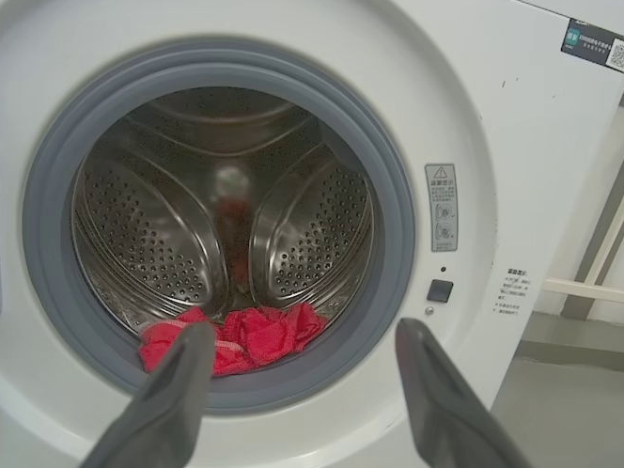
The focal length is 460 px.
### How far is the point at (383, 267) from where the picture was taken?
Depth: 41.8 centimetres.

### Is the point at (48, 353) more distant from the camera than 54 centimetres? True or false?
False

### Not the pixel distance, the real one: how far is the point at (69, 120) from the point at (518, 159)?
Somewhere around 35.5 centimetres.

